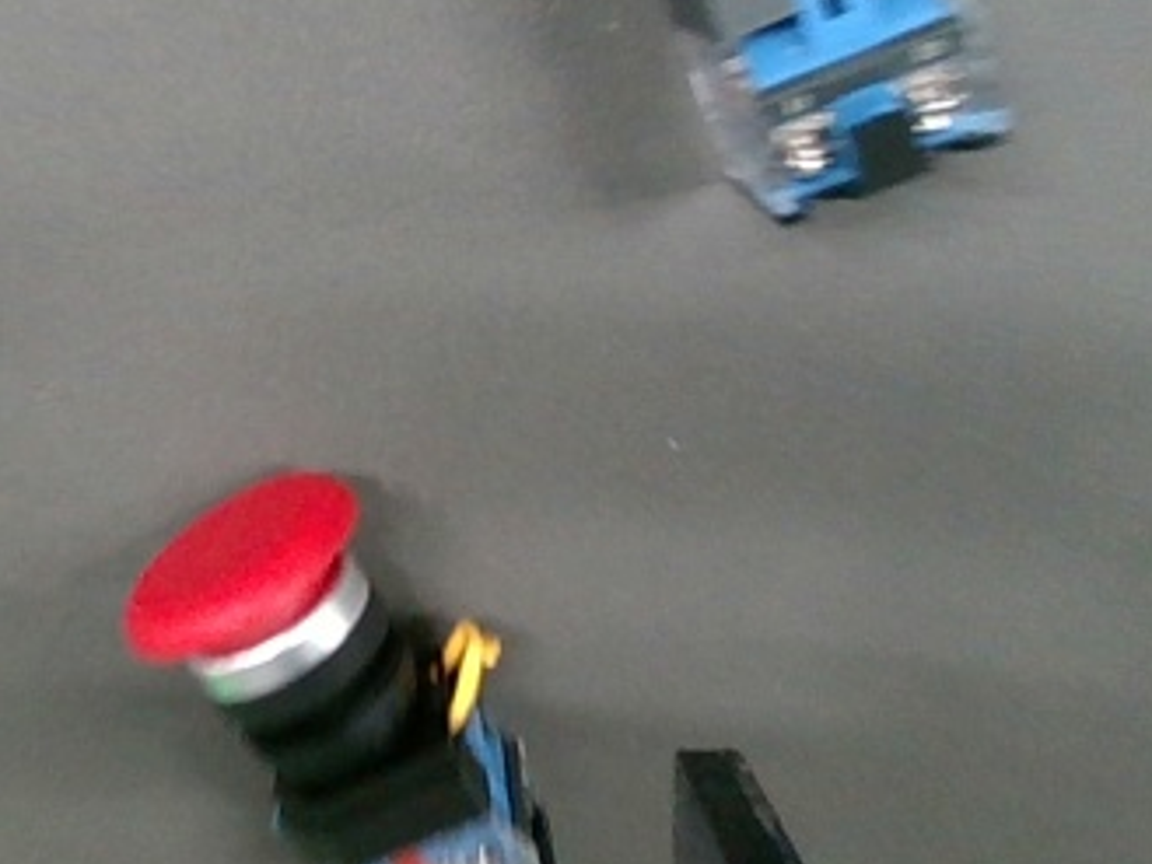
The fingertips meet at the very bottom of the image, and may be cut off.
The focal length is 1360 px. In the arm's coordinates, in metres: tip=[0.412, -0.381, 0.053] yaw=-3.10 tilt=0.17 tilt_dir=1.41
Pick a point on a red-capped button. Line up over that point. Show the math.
Red-capped button: pixel (243, 571)
Where the gripper would land: (336, 710)
Error right in the picture ≈ -0.012 m
Error up in the picture ≈ 0.022 m
Picture right, in the arm's axes = (cos(yaw), sin(yaw)) = (cos(-3.10), sin(-3.10)) = (-0.999, -0.042)
Picture up, in the arm's axes = (-sin(yaw), cos(yaw)) = (0.042, -0.999)
Move = error right × picture right + error up × picture up = -0.012 × (-0.999, -0.042) + 0.022 × (0.042, -0.999) = (0.013, -0.021) m
New position = tip + move = (0.412, -0.381) + (0.013, -0.021) = (0.425, -0.402) m
Length of the move = √(0.013² + (-0.021)²) = 0.025 m
Lined up before the move (within 0.02 m)? 0.025 ≥ 0.02, so no
